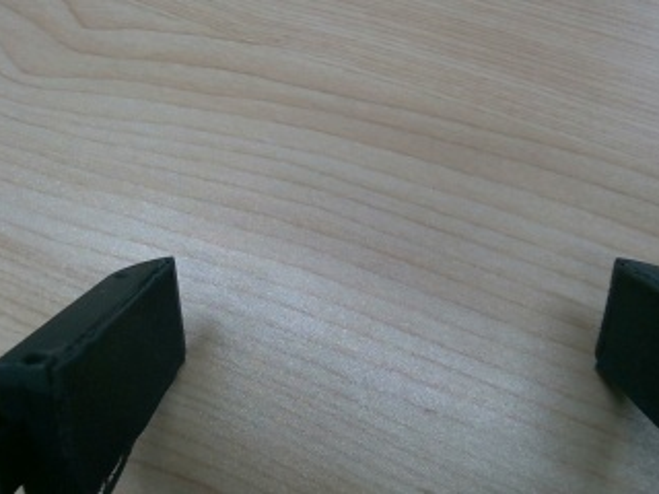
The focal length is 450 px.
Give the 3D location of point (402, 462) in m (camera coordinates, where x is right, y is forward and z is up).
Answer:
(0.015, 0.090, -0.044)

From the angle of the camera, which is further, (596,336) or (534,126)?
(534,126)

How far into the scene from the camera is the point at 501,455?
0.089m

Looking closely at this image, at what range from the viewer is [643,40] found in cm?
13.9

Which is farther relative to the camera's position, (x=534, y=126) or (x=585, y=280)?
(x=534, y=126)

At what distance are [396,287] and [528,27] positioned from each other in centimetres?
10.3

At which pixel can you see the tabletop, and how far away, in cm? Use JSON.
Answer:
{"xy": [377, 132], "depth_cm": 12.7}

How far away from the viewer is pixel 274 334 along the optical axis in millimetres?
103

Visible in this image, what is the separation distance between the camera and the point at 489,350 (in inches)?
3.89

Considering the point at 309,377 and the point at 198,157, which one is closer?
the point at 309,377

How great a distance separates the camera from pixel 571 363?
9.7cm

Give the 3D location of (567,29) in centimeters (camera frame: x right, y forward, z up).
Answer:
(7.8, 14.3, 7.2)

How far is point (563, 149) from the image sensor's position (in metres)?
0.122

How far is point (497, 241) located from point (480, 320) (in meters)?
0.021

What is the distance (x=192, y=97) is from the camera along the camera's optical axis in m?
0.136

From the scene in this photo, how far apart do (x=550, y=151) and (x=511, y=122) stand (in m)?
0.014

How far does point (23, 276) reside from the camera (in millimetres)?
112

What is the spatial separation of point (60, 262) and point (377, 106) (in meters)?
0.094
